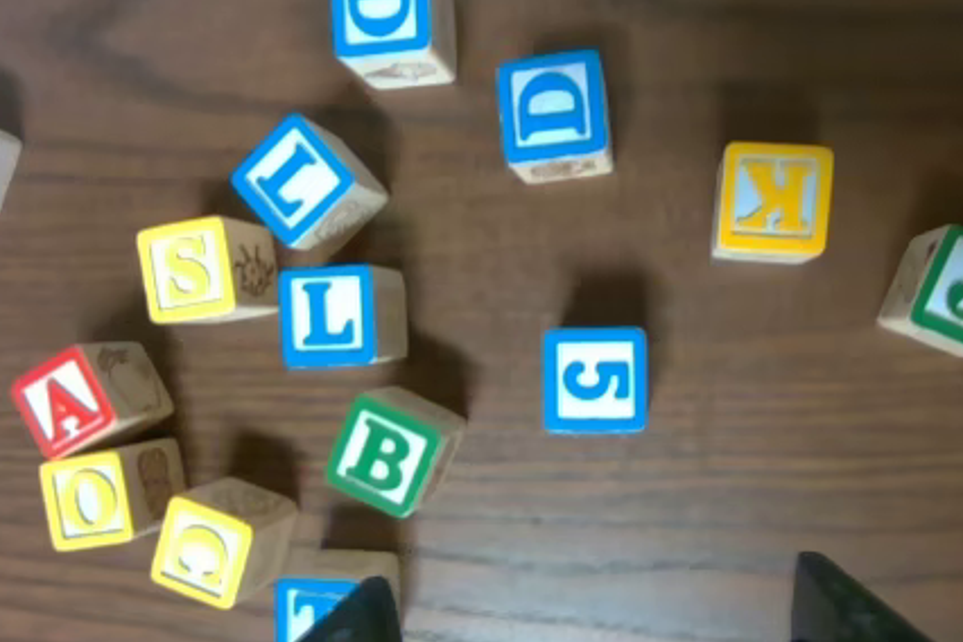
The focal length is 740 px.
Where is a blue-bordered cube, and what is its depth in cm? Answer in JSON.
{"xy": [593, 358], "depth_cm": 21.4}
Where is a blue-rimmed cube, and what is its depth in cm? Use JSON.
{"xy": [552, 84], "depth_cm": 21.3}
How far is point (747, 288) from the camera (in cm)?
23.8
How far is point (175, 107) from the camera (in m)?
0.26
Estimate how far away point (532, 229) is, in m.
0.25
